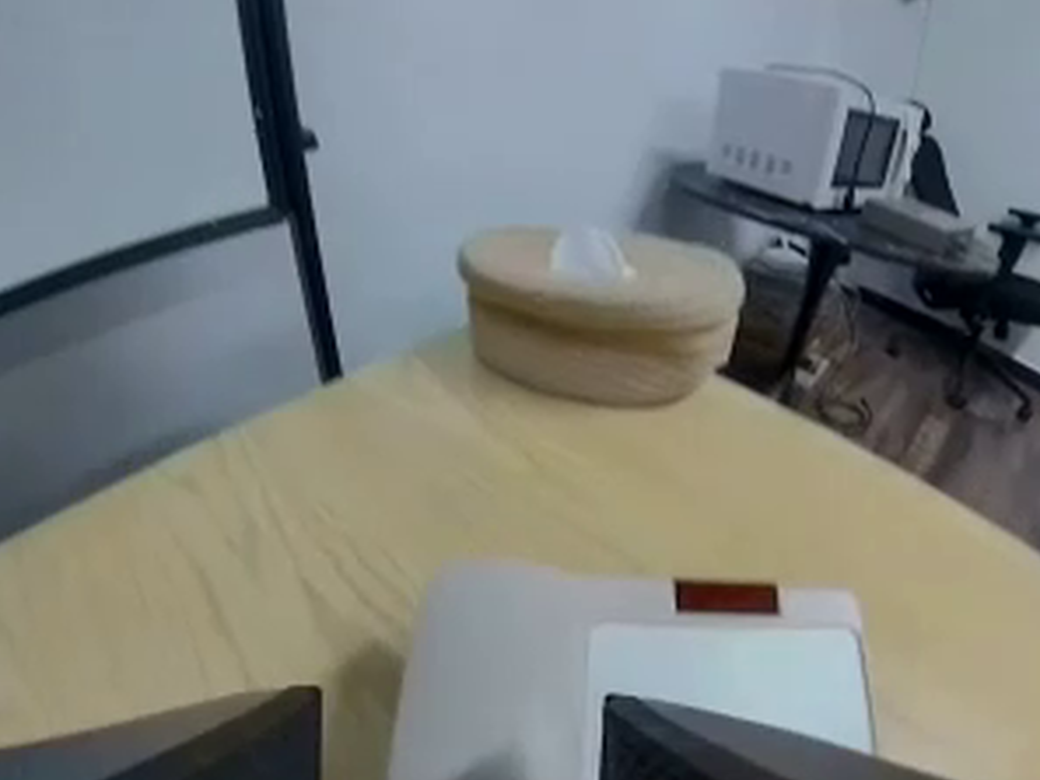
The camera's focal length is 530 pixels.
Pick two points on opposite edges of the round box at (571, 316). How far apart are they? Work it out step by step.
True size ~ 18.6 cm
Edge pixels: (466, 308), (731, 330)
Apparent size = sqrt((731 - 466)**2 + (330 - 308)**2) = 266 px
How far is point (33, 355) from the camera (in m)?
0.61
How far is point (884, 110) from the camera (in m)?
0.82
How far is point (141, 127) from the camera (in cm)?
35.3
